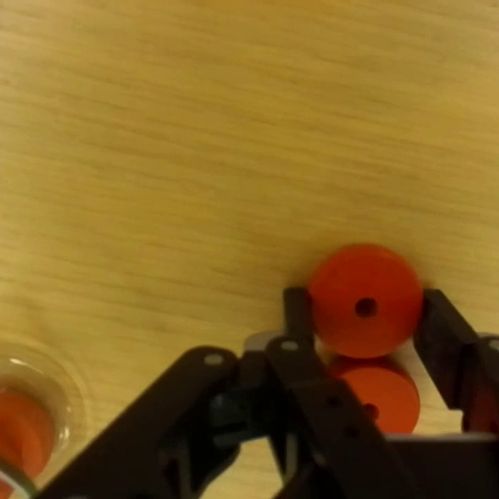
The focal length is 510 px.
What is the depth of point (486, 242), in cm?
16.4
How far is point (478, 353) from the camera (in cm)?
12.4
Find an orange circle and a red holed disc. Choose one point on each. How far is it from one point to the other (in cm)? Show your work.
Orange circle: at (382, 385), depth: about 16.9 cm
Red holed disc: at (364, 288), depth: about 15.8 cm
Gap across the image: about 3.4 cm
Depth gap = 16.9 - 15.8 = 1.1 cm
Total distance = sqrt(gap across the image^2 + depth gap^2) = sqrt(3.4^2 + 1.1^2) = 3.6 cm
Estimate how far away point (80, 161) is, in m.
0.154
